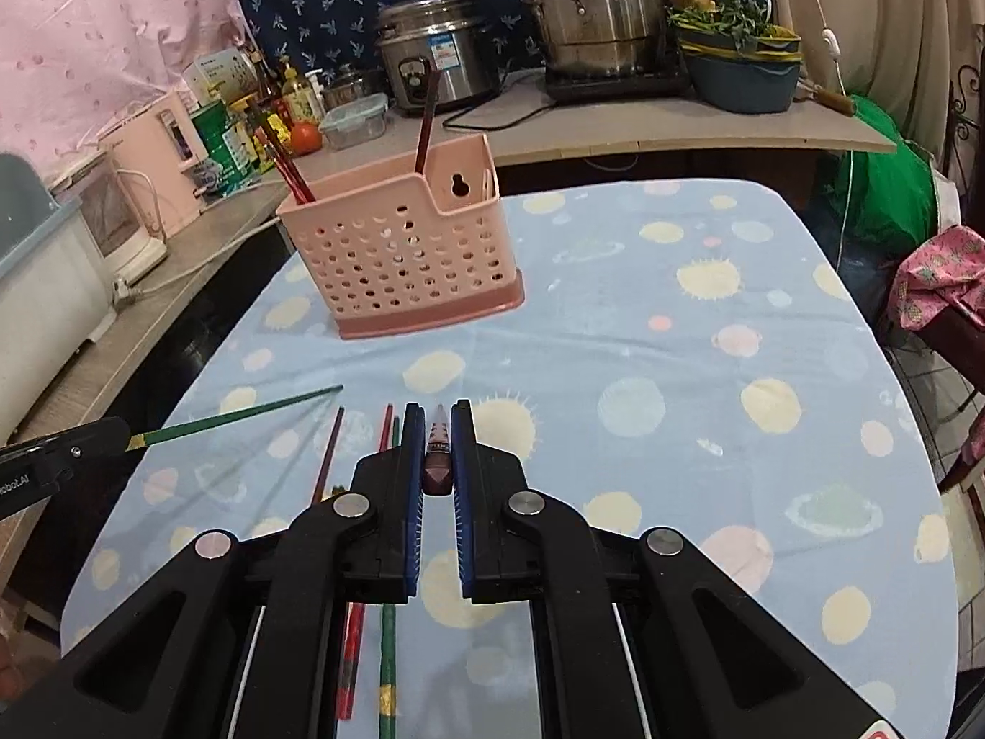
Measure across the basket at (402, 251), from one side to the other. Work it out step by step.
Physical span ≈ 16.0 cm
Edge pixels: (378, 161), (422, 329)
Span in pixels = √((422 − 378)² + (329 − 161)²) = 174 px
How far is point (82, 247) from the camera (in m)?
0.438
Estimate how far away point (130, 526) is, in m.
0.307
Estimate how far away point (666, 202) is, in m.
0.464
